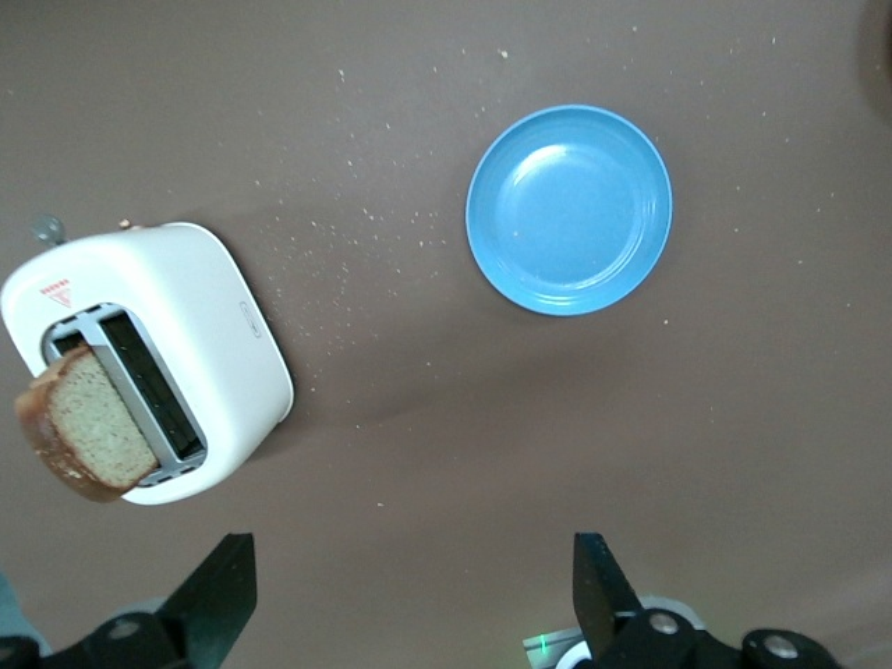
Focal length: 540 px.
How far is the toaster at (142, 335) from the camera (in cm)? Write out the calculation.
Real span ~ 21.4 cm
Edges: (87, 237), (223, 479)
Span in pixels = sqrt((223 - 87)**2 + (479 - 237)**2) = 278 px
Distance = focal length * real span / span in pixels = 540 * 21.4 / 278 = 41.6 cm
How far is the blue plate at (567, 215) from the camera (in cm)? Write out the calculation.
Real span ~ 19.6 cm
Edges: (494, 285), (644, 135)
Span in pixels = sqrt((644 - 494)**2 + (285 - 135)**2) = 212 px
Distance = focal length * real span / span in pixels = 540 * 19.6 / 212 = 49.9 cm
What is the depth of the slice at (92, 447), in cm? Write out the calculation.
Real span ~ 10.1 cm
Edges: (45, 371), (121, 493)
Span in pixels = sqrt((121 - 45)**2 + (493 - 371)**2) = 144 px
Distance = focal length * real span / span in pixels = 540 * 10.1 / 144 = 37.9 cm
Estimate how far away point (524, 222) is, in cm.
53.6
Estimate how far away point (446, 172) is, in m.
0.53
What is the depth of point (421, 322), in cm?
57.2
